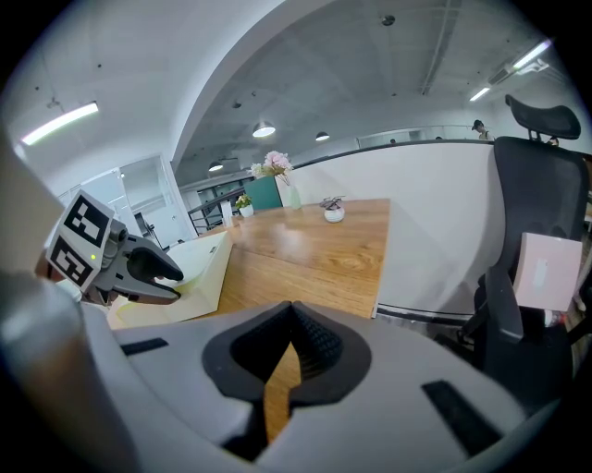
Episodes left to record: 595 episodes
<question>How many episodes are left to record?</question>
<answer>There are 595 episodes left to record.</answer>
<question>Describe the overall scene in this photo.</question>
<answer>This is a wide-angle view of a bright indoor office space with white walls and ceiling lights. A wooden surface holding some potted plants and flowers stretches away beside a pale partition, and an office chair stands to the right. Parts of grippers are visible in the foreground and on the left.</answer>
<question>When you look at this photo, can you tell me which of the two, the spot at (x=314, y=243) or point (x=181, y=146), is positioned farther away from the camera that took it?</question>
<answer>Out of the spot at (x=314, y=243) and point (x=181, y=146), the one further from the camera is point (x=181, y=146).</answer>
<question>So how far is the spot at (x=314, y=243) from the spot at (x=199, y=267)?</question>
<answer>A string stretched from the spot at (x=314, y=243) to the spot at (x=199, y=267) would measure 26.0 cm.</answer>
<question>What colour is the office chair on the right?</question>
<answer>The office chair is black.</answer>
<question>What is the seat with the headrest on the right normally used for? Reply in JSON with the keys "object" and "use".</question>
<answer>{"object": "office chair", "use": "sitting on, usually while working at a desk"}</answer>
